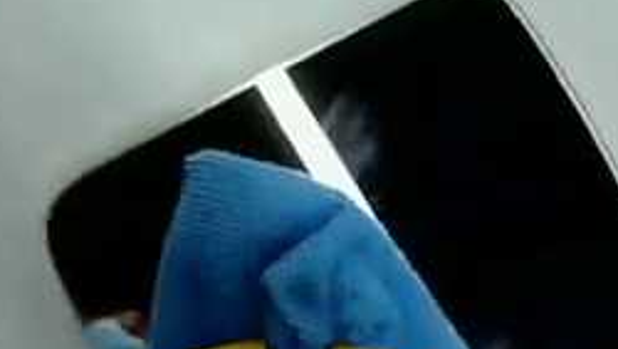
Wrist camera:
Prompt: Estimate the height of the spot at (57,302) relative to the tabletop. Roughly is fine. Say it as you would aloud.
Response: Zero centimetres

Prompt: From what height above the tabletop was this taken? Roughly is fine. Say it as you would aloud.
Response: Fifteen centimetres

